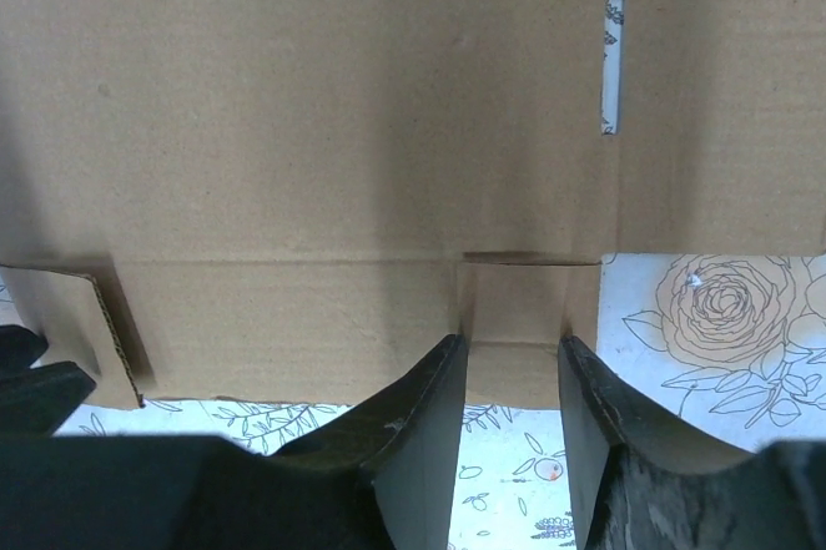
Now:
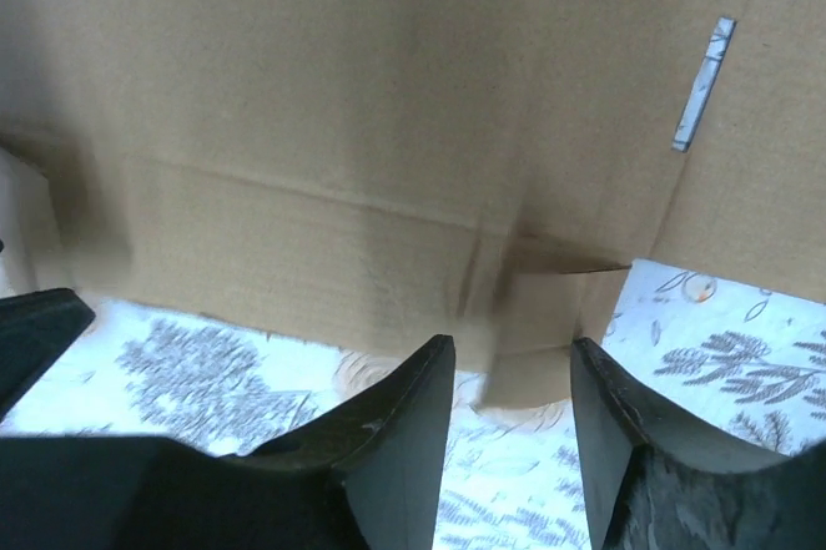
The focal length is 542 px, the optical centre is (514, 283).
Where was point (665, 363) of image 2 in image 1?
[538, 530]
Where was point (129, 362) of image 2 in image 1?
hidden
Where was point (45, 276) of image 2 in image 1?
hidden
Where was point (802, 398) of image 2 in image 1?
out of view
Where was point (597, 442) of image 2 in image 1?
on the gripper
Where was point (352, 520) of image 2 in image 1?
on the gripper
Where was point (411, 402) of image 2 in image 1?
on the gripper
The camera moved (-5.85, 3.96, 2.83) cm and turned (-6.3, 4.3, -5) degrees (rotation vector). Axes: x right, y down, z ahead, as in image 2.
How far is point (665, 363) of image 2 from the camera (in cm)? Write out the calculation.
In image 1: (538, 530)
Lens distortion: small
With the camera's turn undone = (538, 530) rotated by (6.3, -4.3, 5) degrees = (479, 461)
Parallax in x = 479 - 665 = -186 px
Pixels from centre = 479 - 514 = -35 px
Depth = (focal length · move right - pixels from centre · move ahead) / parallax = (542 · (-5.85) - (-35) · 2.83) / (-186) = (-3170.7 - (-99.05)) / (-186) = -3071.65 / (-186) = 16.5 cm
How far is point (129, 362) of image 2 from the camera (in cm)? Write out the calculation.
In image 1: hidden, so can't triangulate
Depth by eye ≈ 17.3 cm
